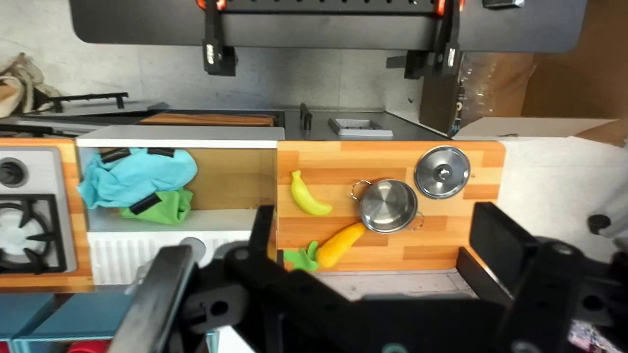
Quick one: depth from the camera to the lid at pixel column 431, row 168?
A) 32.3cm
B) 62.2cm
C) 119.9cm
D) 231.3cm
B
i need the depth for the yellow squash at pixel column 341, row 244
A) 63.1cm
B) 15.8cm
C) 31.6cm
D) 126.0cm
A
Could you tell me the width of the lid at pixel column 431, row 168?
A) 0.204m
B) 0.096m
B
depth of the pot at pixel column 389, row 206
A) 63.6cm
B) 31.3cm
A
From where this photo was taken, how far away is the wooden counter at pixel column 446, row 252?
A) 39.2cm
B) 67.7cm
B
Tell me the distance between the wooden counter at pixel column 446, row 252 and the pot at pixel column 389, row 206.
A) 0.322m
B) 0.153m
B
